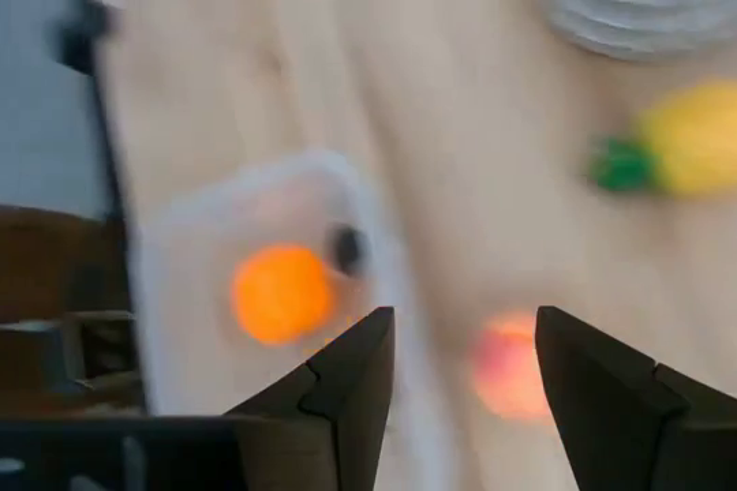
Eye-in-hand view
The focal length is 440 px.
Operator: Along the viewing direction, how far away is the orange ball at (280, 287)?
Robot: Roughly 229 millimeters.
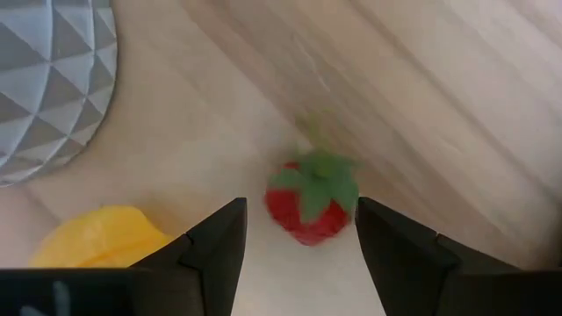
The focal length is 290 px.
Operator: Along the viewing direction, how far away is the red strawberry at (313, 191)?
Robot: Roughly 110 millimeters.
